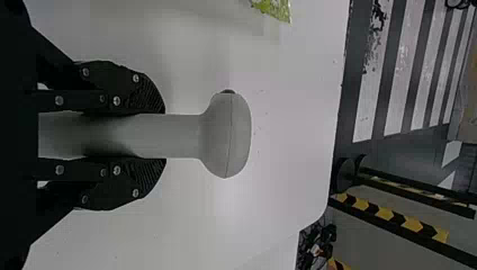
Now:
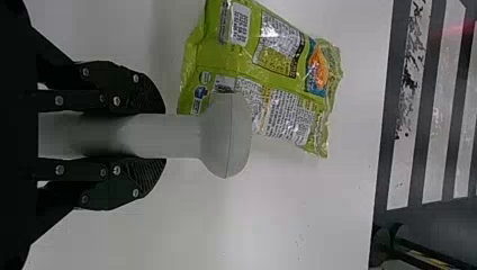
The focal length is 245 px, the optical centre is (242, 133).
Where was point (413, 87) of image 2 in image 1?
[382, 18]
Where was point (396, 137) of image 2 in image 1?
[364, 72]
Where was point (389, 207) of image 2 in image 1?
[355, 140]
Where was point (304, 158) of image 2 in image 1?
[259, 37]
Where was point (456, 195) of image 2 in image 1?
[413, 127]
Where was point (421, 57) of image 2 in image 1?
out of view
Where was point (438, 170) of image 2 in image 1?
[399, 104]
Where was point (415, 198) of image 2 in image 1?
[378, 131]
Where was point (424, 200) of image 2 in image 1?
[386, 133]
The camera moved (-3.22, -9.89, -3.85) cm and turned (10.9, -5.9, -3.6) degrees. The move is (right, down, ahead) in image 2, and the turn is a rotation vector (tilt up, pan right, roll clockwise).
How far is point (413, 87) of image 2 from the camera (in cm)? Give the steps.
Match in image 1: (382, 18)
Lens distortion: small
With the camera's turn undone = (382, 18) rotated by (-10.9, 5.9, 3.6) degrees = (412, 75)
Disparity in y = 75 − 87 = -12 px
Pixels from centre = 75 − 133 = -58 px
Depth = (focal length × move down − pixels from centre × move ahead) / disparity = (245 × (-9.89) − (-58) × (-3.85)) / (-12) = (-2423.05 − 223.3) / (-12) = -2646.35 / (-12) = 220.5 cm
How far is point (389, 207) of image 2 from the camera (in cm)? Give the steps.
Match in image 1: (355, 140)
Lens distortion: small
With the camera's turn undone = (355, 140) rotated by (-10.9, 5.9, 3.6) degrees = (389, 198)
Disparity in y = 198 − 207 = -9 px, too small to triangulate
Estimated depth ≈ 213.5 cm
